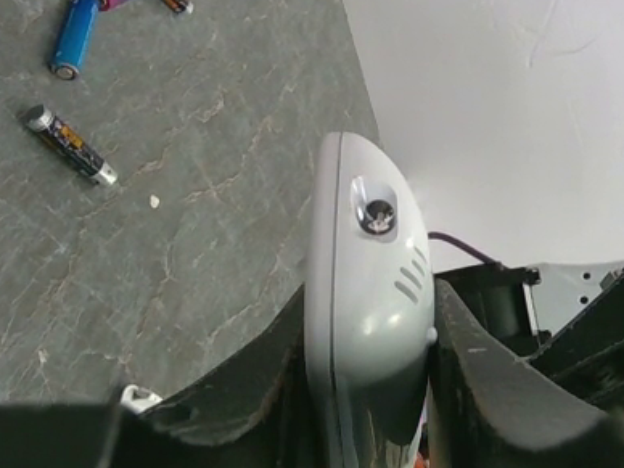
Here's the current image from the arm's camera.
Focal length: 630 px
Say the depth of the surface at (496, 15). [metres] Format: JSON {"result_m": 0.691}
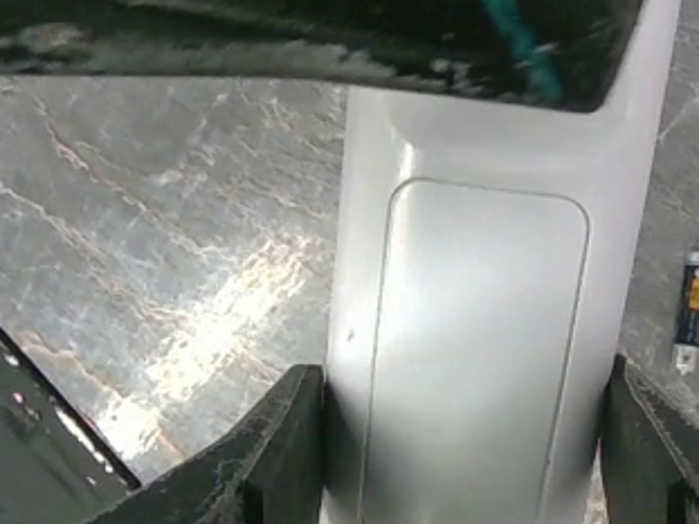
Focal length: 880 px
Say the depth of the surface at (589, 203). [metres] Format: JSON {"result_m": 0.117}
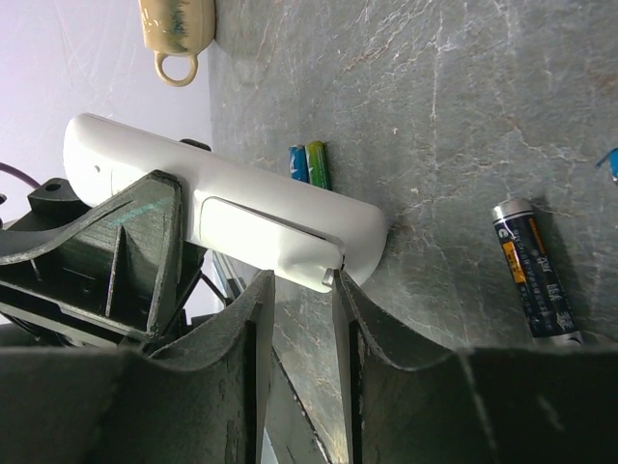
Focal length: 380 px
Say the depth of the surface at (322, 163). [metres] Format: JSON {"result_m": 0.206}
